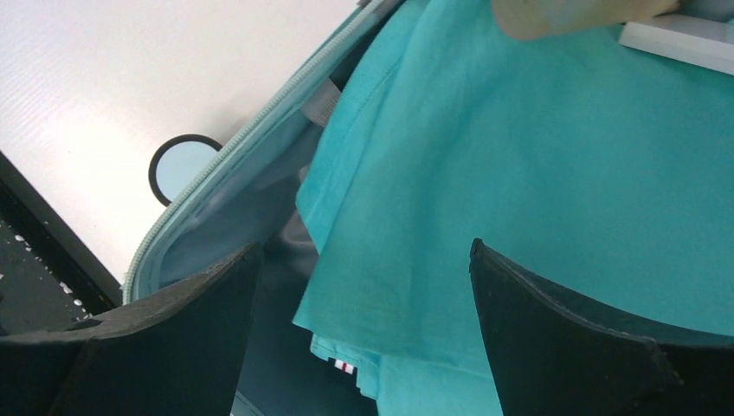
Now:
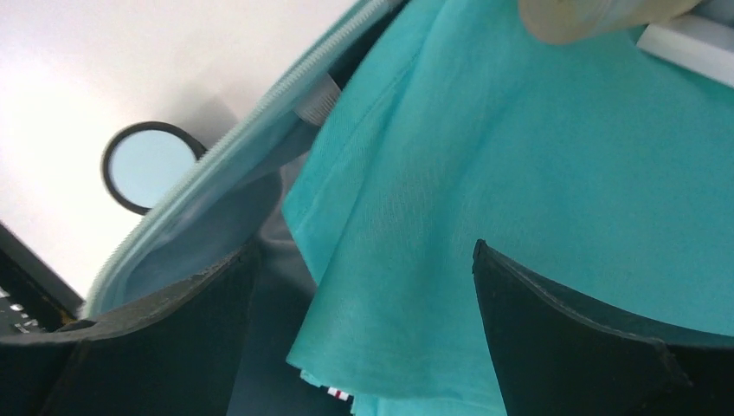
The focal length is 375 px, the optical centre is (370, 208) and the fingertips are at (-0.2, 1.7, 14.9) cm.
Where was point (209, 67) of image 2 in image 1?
[240, 91]
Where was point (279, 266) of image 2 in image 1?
[297, 265]
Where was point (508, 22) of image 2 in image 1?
[483, 23]
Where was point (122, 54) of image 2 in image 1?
[171, 82]
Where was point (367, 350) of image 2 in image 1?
[361, 307]
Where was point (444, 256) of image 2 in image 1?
[436, 232]
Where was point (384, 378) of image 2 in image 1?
[377, 334]
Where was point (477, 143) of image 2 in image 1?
[461, 131]
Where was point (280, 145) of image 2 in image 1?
[294, 144]
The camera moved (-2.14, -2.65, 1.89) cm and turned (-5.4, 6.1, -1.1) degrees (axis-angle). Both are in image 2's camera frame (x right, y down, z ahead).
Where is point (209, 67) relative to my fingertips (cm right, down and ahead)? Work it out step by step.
In image 1: (240, 91)
Lens distortion: small
Corrected for the turn = (240, 91) rotated by (5.4, -6.1, 1.1) degrees = (190, 41)
Shift in y = 41 − 67 = -26 px
Pixels from centre = 41 − 208 = -167 px
Depth = (focal length × move down − pixels from centre × move ahead) / shift = (375 × (-2.65) − (-167) × 1.89) / (-26) = (-993.75 − (-315.63)) / (-26) = -678.12 / (-26) = 26.1 cm
Right of the camera = (x − centre x) × depth / focal length = (209 − 370) × 26.1 / 375 = -11.2 cm
Down from the camera = (y − centre y) × depth / focal length = (67 − 208) × 26.1 / 375 = -9.8 cm
Offset = (right, down, depth) − fingertips = (-11.2, -9.8, 26.1) − (-0.2, 1.7, 14.9) = (-11.0, -11.5, 11.2) cm
If I closed now, would that point be between the fingertips? no
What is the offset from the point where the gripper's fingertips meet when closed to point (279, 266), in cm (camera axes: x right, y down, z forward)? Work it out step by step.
In image 1: (297, 265)
Lens distortion: small
Corrected for the turn = (297, 265) rotated by (5.4, -6.1, 1.1) degrees = (255, 228)
Shift in y = 228 − 266 = -38 px
Pixels from centre = 228 − 208 = 20 px
Depth = (focal length × move down − pixels from centre × move ahead) / shift = (375 × (-2.65) − 20 × 1.89) / (-38) = (-993.75 − 37.8) / (-38) = -1031.55 / (-38) = 27.1 cm
Right of the camera = (x − centre x) × depth / focal length = (279 − 370) × 27.1 / 375 = -6.6 cm
Down from the camera = (y − centre y) × depth / focal length = (266 − 208) × 27.1 / 375 = 4.2 cm
Offset = (right, down, depth) − fingertips = (-6.6, 4.2, 27.1) − (-0.2, 1.7, 14.9) = (-6.4, 2.5, 12.2) cm
If I closed now, would that point be between the fingertips? no
